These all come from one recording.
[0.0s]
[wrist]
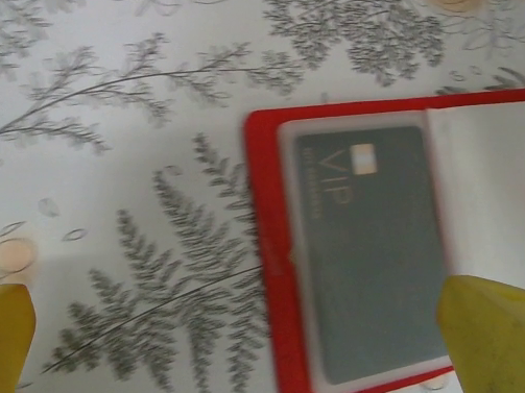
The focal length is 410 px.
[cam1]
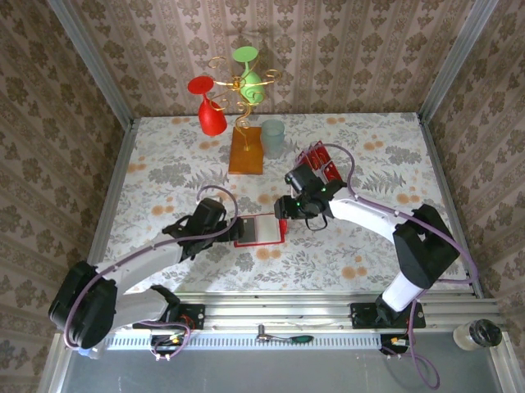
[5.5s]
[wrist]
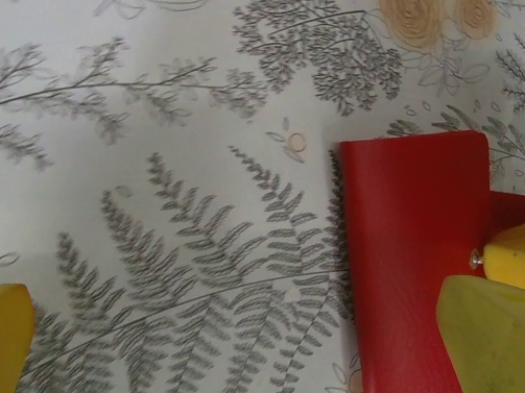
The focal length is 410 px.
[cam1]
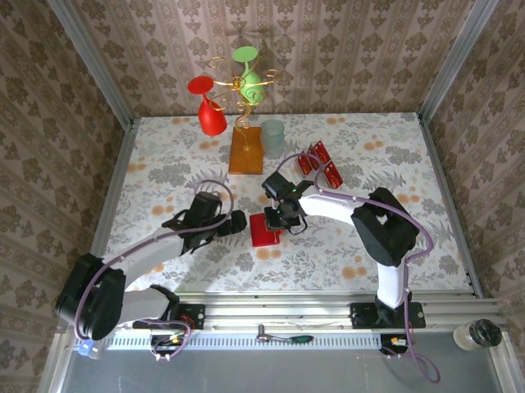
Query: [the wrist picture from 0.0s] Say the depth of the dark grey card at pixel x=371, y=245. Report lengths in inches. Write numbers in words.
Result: Six inches
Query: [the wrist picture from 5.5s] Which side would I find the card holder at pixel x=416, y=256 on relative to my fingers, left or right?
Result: Right
